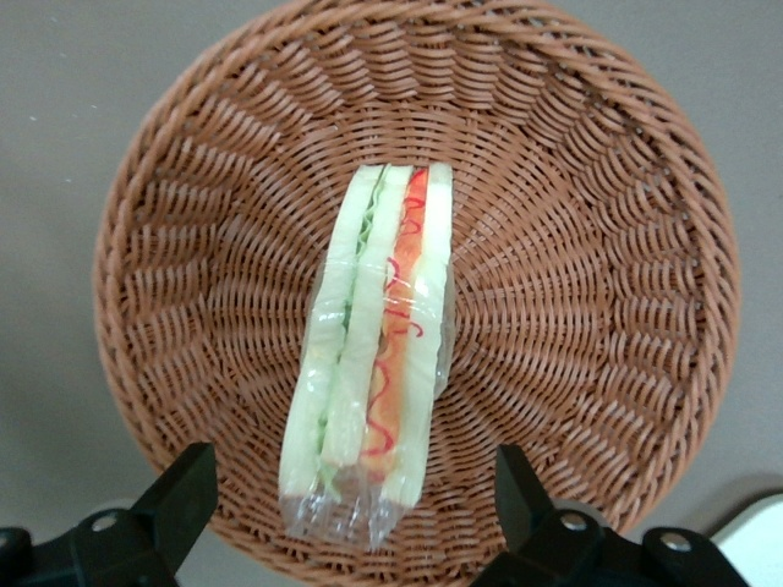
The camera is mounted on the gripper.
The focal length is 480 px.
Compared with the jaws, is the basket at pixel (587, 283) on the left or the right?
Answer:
Right
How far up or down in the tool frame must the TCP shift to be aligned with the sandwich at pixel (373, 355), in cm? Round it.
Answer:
3 centimeters up
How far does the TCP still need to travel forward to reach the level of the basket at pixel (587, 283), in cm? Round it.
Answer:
9 centimeters
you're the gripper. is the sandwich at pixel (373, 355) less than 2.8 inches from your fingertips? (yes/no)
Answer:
Yes
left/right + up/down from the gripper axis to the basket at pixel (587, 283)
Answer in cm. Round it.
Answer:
11 centimeters right, 5 centimeters up
